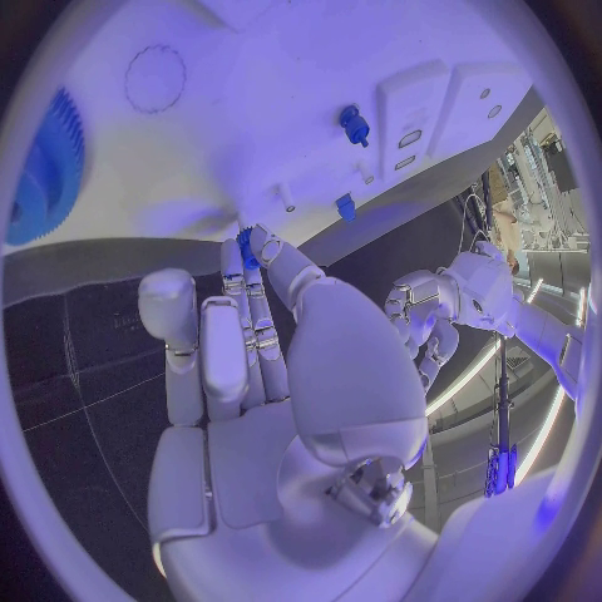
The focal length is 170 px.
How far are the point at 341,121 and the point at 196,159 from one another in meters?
0.09

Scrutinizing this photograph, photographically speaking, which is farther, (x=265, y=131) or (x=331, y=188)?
(x=331, y=188)

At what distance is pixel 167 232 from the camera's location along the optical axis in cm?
10.7

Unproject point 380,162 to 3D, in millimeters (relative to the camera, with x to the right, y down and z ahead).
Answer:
(86, -112, 137)

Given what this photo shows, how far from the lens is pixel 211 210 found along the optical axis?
114 millimetres

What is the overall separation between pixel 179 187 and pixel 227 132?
4.0 cm

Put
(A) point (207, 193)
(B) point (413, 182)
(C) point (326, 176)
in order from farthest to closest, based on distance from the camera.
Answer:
(B) point (413, 182)
(C) point (326, 176)
(A) point (207, 193)

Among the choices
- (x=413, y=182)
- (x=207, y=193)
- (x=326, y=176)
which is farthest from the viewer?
(x=413, y=182)

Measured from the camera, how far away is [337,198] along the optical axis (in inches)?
7.46

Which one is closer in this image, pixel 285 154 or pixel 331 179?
pixel 285 154

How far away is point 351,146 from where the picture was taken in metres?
0.11

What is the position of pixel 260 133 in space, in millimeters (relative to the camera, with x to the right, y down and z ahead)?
(-19, -74, 75)

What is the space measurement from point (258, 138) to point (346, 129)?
0.05m

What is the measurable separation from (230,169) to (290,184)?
0.190 ft

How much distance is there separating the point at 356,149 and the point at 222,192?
0.363 ft

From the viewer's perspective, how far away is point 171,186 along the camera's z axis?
0.07m

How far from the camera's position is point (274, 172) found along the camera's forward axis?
0.11 m

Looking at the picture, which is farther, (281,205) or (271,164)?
(281,205)

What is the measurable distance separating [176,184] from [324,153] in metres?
0.10

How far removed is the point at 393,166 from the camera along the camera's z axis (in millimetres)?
138

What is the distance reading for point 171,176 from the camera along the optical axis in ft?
0.23

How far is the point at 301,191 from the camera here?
0.483 feet

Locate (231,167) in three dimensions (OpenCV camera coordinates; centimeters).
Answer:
(-3.9, -6.6, 8.9)
